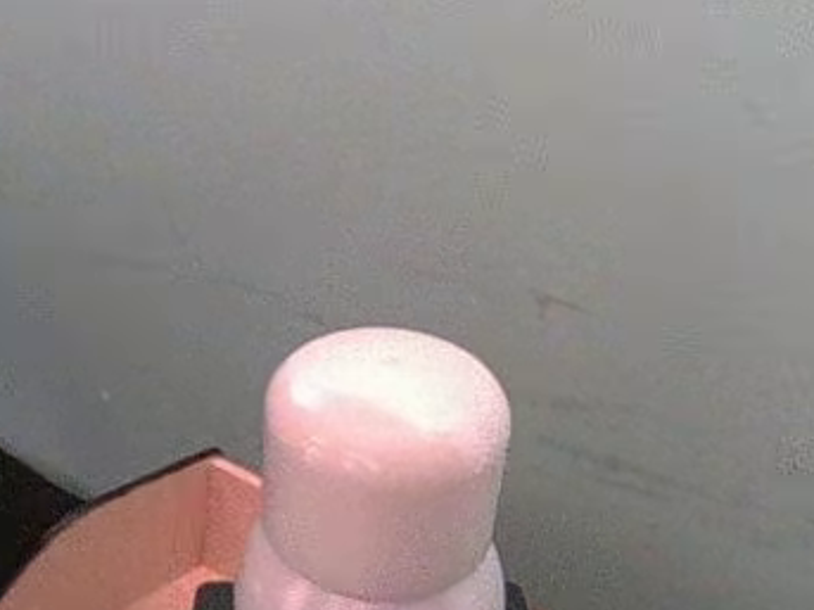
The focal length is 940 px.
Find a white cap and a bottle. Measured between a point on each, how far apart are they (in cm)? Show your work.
White cap: pixel (385, 435), depth ~ 11.4 cm
Bottle: pixel (371, 585), depth ~ 12.1 cm
Gap across the image ~ 2.0 cm
Depth gap = 12.1 - 11.4 = 0.7 cm
Straight-line distance = sqrt(gap across the image**2 + depth gap**2) = sqrt(2.0**2 + 0.7**2) = 2.1 cm
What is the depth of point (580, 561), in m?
0.398
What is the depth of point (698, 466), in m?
0.356
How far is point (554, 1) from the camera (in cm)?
35.3
